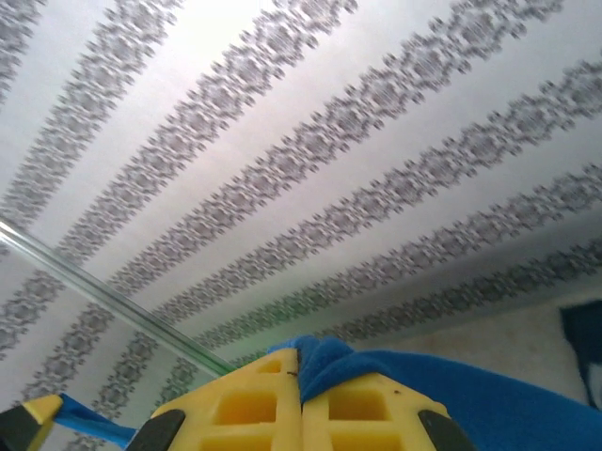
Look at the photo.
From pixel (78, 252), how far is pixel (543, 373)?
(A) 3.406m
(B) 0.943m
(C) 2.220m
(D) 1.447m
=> (B)
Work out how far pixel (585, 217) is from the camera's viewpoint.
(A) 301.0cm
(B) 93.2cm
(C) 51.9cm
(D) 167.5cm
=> (C)
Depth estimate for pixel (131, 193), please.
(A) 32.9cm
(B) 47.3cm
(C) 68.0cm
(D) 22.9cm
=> (C)
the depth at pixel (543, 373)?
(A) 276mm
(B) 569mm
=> (B)
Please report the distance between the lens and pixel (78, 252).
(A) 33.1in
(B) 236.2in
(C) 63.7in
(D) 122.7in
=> (A)
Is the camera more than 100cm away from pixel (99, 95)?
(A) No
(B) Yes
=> (A)
